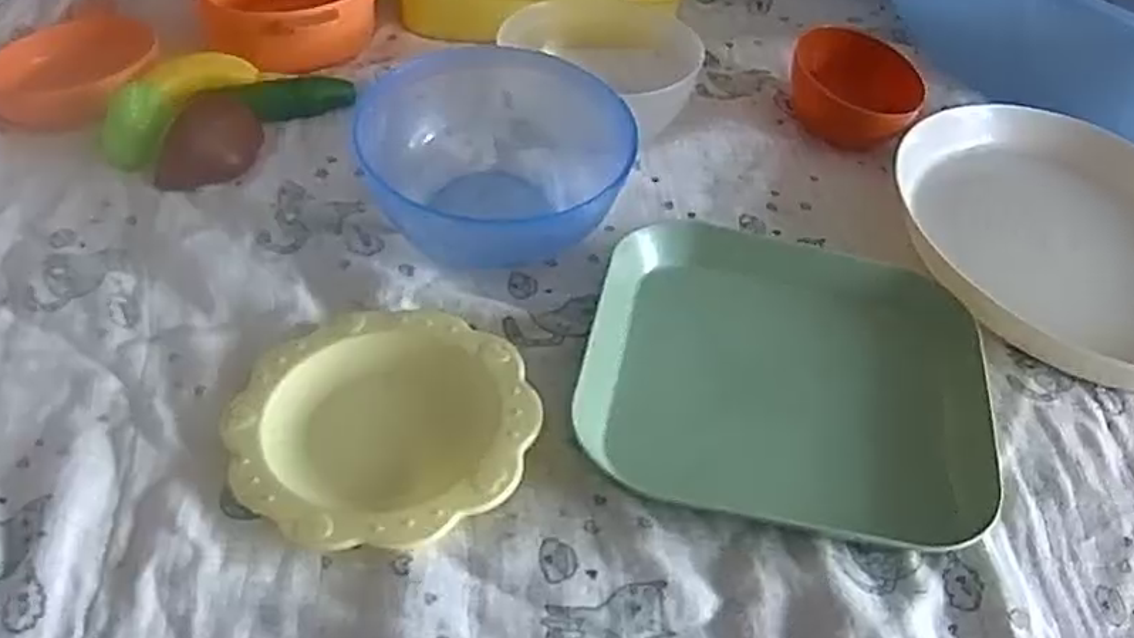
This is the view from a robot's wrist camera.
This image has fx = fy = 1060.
(1) Would the small dark orange bowl located at (857, 85) have to move rightward in the picture to reach its centre?
Solution: no
(2) To reach the small yellow scalloped plate located at (381, 428) from the image centre, should the gripper move towards or away from the image's left edge?
Solution: towards
